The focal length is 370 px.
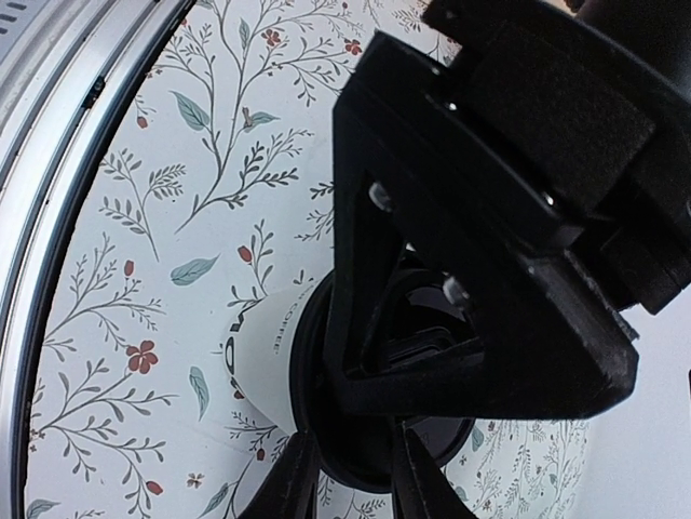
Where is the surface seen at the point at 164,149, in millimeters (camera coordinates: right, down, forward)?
(-109, -64, 195)

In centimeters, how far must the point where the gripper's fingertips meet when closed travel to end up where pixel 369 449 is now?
1.4

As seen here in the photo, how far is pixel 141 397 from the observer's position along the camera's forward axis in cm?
17.2

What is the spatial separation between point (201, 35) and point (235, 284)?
0.18 metres

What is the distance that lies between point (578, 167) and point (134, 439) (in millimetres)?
225

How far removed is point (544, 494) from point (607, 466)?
0.593 feet

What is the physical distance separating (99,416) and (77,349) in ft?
0.13

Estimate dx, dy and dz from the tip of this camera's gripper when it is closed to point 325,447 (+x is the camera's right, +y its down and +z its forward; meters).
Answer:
(-0.008, 0.003, 0.004)

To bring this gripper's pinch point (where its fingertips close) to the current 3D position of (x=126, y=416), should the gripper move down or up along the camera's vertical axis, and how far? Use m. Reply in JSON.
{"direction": "down", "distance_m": 0.036}

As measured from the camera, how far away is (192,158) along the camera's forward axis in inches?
8.03

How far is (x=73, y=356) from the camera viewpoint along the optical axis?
0.506 feet

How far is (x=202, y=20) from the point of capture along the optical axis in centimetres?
21.3

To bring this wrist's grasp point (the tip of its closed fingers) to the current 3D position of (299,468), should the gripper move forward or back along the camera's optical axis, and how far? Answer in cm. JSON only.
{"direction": "back", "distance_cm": 2.1}

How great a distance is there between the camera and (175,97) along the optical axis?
200mm

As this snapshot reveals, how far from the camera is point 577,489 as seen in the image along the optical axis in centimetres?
44.8

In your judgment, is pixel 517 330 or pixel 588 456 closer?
pixel 517 330

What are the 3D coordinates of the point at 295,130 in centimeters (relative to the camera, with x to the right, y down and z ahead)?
(-3.6, -8.8, 24.5)

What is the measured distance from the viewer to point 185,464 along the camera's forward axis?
17.7 centimetres

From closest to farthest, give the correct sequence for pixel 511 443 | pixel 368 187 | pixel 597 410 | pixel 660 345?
pixel 597 410 < pixel 368 187 < pixel 511 443 < pixel 660 345

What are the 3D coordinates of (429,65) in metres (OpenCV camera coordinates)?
(0.012, -0.028, 0.048)

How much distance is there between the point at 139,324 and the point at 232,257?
0.222 feet

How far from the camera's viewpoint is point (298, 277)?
0.767 feet

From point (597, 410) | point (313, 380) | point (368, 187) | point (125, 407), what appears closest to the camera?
point (597, 410)

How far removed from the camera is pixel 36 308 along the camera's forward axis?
0.15m

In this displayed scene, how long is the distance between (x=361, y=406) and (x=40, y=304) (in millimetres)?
177

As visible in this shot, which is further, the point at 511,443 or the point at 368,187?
the point at 511,443

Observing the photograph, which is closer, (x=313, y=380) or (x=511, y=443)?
(x=313, y=380)
